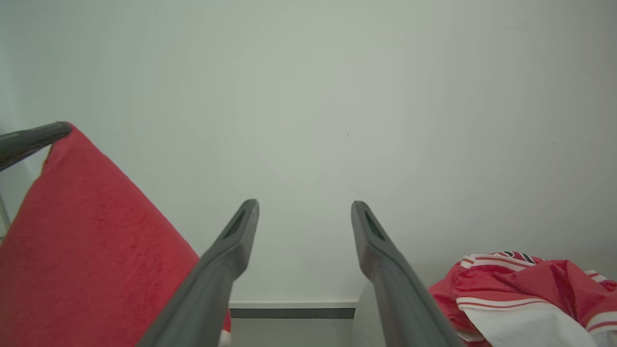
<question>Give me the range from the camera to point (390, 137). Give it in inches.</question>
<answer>I'd estimate 24.8 in.</answer>
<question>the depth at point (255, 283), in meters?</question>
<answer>0.786 m from the camera.</answer>
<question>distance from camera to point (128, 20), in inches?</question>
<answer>Looks like 24.0 in.</answer>
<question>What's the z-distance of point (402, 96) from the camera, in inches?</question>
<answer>Close to 23.6 in.</answer>
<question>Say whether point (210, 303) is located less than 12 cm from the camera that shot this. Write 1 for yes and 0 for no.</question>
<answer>1</answer>
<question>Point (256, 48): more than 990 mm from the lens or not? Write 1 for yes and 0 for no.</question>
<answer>0</answer>
